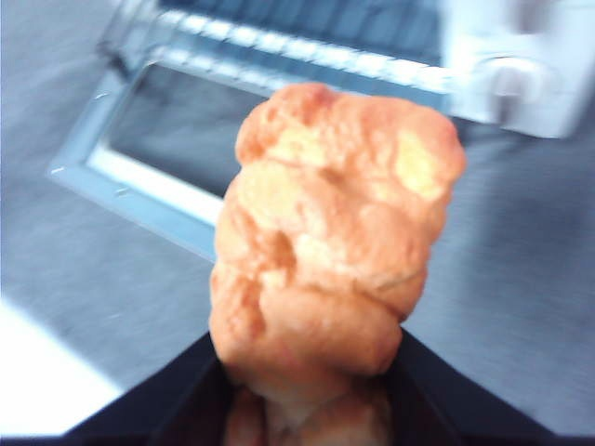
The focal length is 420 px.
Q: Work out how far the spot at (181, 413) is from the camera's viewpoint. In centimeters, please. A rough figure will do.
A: Roughly 8 centimeters
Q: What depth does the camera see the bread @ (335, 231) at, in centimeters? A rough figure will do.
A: Roughly 8 centimeters
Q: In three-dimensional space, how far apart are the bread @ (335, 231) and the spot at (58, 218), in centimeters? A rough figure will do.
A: Roughly 40 centimeters
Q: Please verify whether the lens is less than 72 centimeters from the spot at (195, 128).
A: Yes
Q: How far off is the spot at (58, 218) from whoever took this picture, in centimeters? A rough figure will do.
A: Roughly 40 centimeters
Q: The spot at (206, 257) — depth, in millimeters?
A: Roughly 339 millimeters
